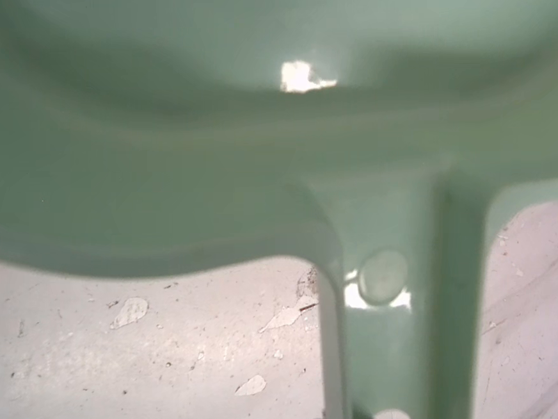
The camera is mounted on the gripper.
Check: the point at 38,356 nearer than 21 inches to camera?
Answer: yes
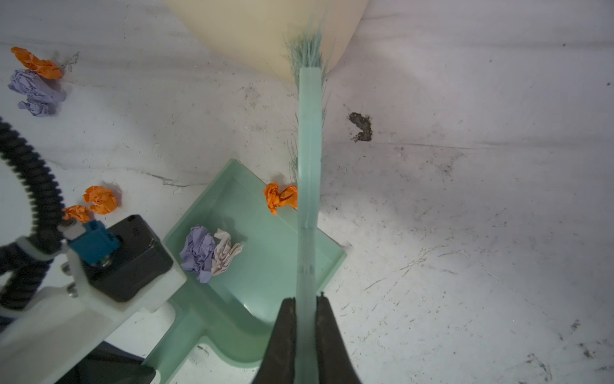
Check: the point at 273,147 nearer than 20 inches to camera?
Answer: yes
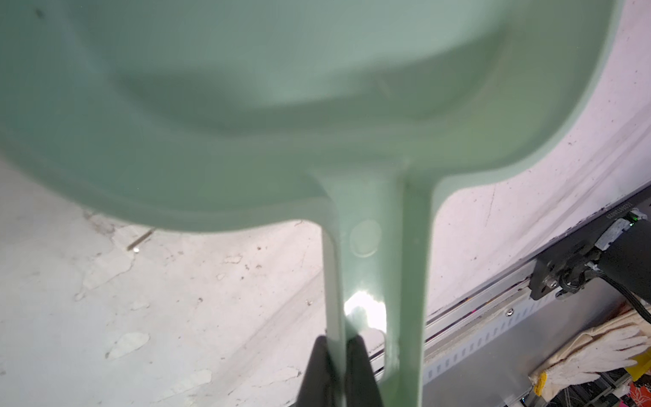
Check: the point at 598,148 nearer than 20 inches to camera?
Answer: yes
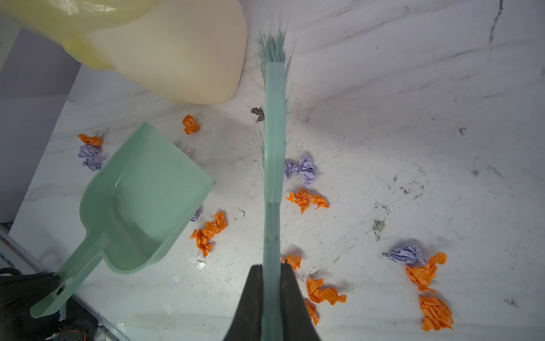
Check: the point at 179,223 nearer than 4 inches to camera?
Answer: no
